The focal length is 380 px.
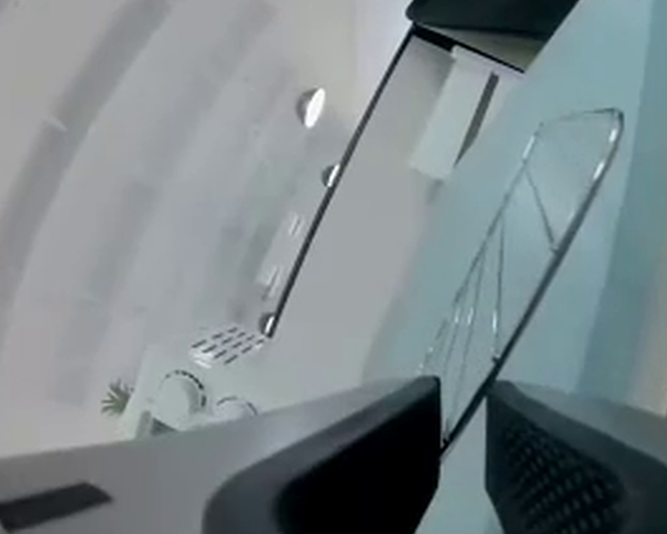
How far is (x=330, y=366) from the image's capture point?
0.933m

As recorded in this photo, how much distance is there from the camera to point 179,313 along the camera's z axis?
5187 millimetres

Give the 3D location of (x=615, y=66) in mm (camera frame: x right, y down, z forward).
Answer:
(138, -101, 138)

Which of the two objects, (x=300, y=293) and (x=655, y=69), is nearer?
(x=655, y=69)

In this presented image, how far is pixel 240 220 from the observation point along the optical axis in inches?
219.10

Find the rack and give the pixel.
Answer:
[539, 225]

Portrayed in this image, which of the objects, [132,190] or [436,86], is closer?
[436,86]

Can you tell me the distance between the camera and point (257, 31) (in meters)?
4.171

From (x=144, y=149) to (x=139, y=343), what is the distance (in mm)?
2248

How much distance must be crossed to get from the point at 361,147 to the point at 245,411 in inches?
28.80

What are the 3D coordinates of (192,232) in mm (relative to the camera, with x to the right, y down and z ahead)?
(-1747, -383, 4870)

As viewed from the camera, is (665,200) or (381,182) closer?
(665,200)

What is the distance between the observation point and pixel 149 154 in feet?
12.679

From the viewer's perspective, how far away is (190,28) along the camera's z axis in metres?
3.458

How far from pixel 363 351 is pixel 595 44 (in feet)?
2.741

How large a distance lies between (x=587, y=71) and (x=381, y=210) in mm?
770

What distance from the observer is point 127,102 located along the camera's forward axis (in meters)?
3.363

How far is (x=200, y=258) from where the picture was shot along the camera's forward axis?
5152 mm
